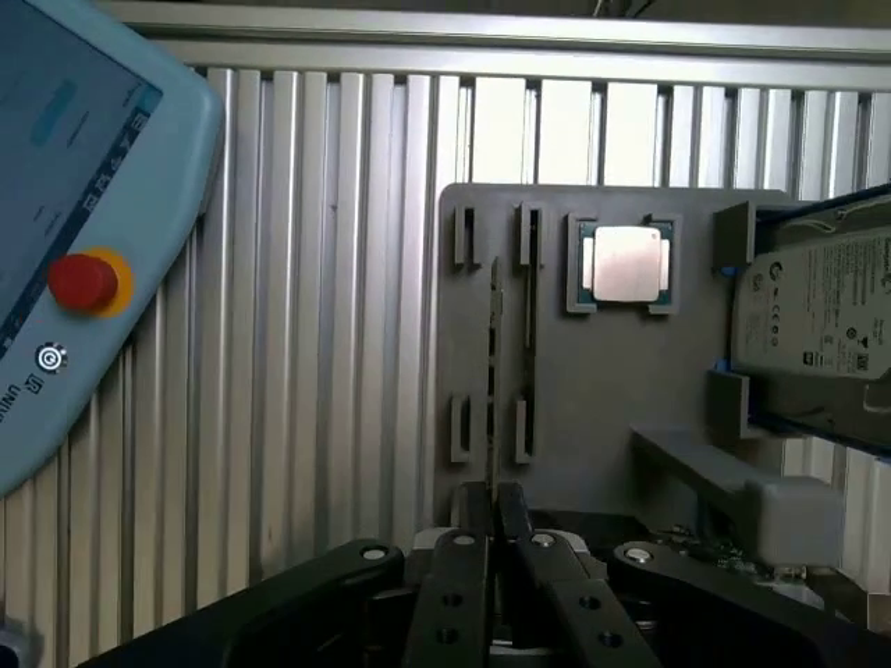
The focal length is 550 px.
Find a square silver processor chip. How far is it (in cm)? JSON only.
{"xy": [629, 258], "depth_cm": 30.7}
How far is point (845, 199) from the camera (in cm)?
23.2
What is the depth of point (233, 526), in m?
0.33
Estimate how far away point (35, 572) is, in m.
0.34
